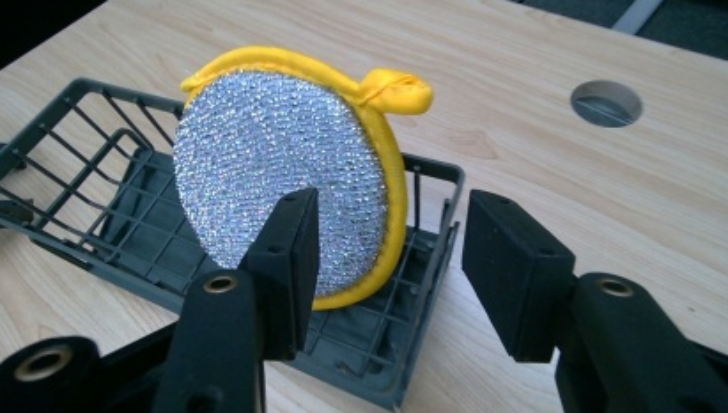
* **point x=273, y=36 depth:** 390 mm
* **point x=371, y=254 depth:** 155 mm
* **farther from viewpoint point x=505, y=268 vs point x=103, y=61:** point x=103, y=61
* **distant one of point x=107, y=70, point x=695, y=303:** point x=107, y=70
* **point x=257, y=57 observed depth:** 149 mm
* **spatial distance point x=107, y=70 to point x=257, y=57:** 341 mm
